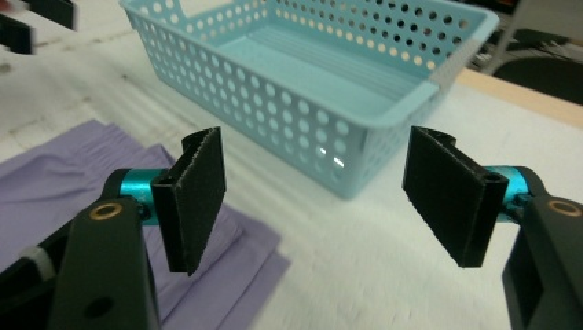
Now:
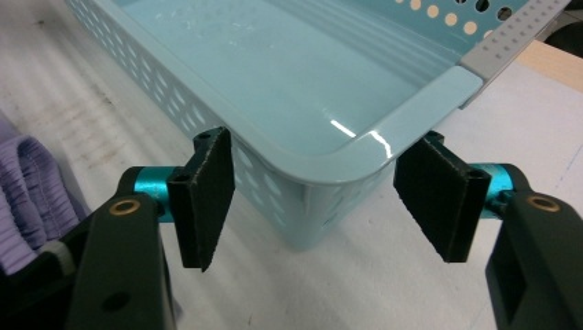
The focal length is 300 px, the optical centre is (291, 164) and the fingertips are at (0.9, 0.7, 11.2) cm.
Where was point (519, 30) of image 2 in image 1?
[456, 61]
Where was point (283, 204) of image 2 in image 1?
[345, 157]
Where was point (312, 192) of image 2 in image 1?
[369, 137]
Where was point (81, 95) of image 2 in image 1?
[172, 122]
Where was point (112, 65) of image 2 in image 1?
[187, 102]
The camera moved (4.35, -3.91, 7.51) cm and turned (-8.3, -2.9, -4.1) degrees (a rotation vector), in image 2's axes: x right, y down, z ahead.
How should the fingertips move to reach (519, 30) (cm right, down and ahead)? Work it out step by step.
Same point in image 1: (456, 61)
Lens distortion: small
Corrected for the turn = (456, 61) rotated by (8.3, 2.9, 4.1) degrees = (497, 19)
Disparity in x = 497 - 519 = -22 px
Pixels from centre = 497 - 291 = 206 px
Depth = (focal length * move right - pixels from centre * move ahead) / disparity = (300 * 4.35 - 206 * 7.51) / (-22) = (1305 - 1547.06) / (-22) = -242.06 / (-22) = 11.0 cm
Right of the camera = (x - centre x) * depth / focal length = (519 - 291) * 11.0 / 300 = 8.4 cm
Down from the camera = (y - centre y) * depth / focal length = (30 - 164) * 11.0 / 300 = -4.9 cm
From the fingertips = (right, down, depth) - fingertips = (8.4, -4.9, 11.0) - (0.9, 0.7, 11.2) = (7.5, -5.6, -0.2) cm
If I closed now, would that point be between the fingertips? no
